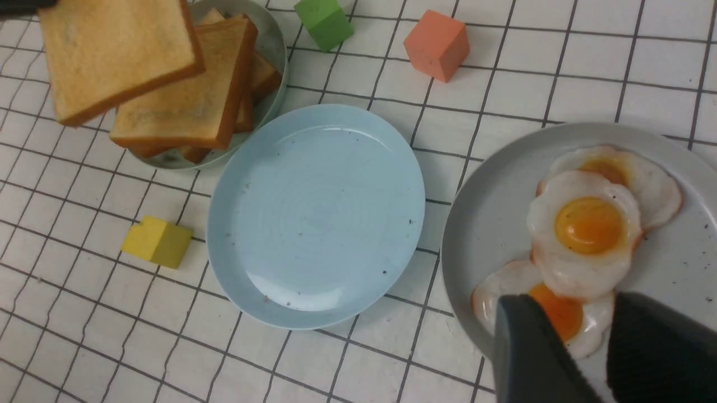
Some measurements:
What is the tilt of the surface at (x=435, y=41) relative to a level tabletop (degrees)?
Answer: 1°
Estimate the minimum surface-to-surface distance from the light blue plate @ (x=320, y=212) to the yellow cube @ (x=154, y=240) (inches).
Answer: 1.0 inches
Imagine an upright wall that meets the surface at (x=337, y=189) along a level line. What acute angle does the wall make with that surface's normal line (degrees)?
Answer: 2°
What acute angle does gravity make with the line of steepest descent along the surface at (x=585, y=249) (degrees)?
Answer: 63°
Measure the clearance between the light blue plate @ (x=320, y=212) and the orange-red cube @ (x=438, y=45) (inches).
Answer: 2.1 inches
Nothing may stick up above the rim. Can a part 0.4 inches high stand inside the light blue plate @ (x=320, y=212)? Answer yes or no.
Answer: yes
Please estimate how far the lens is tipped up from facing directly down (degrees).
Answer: 29°
